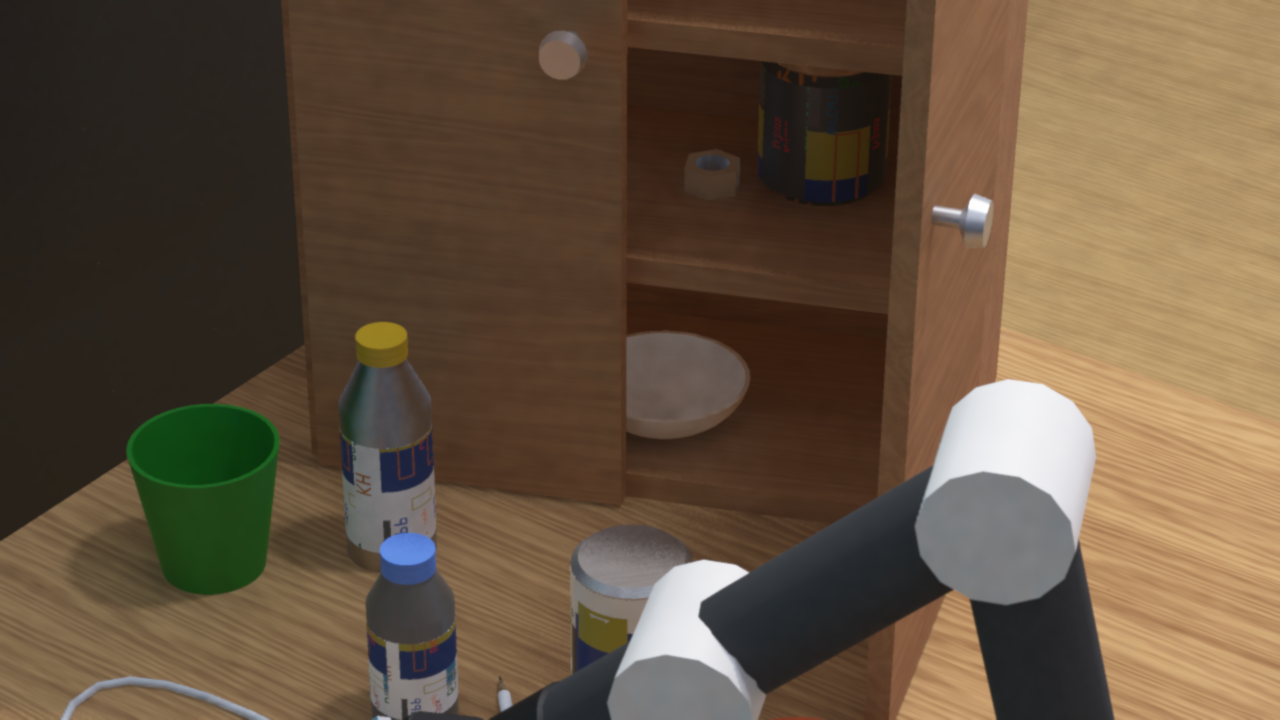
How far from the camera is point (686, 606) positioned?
1.18 metres

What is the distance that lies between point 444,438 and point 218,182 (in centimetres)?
41.1

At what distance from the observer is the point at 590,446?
174.9cm

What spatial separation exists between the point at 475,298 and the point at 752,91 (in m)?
0.25

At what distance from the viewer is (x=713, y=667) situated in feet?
3.76

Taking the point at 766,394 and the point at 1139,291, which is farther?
the point at 1139,291

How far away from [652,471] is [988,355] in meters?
0.23

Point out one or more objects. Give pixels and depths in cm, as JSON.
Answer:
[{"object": "bottle", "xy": [411, 632], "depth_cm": 153.8}, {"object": "nut", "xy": [712, 174], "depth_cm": 174.3}]

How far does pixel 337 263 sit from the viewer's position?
1.72m

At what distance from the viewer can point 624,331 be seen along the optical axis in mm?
1710

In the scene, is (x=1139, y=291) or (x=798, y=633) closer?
(x=798, y=633)

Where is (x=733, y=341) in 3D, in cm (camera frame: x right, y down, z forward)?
(6.3, -1.2, 190.7)

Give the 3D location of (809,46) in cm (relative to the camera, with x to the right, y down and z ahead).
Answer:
(9.5, -17.6, 159.1)

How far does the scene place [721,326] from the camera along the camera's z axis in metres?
1.92

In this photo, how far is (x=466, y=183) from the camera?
1.67 m

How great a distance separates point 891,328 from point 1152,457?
1.435ft

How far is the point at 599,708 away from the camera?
1.19 m

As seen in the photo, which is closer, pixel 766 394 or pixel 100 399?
pixel 766 394
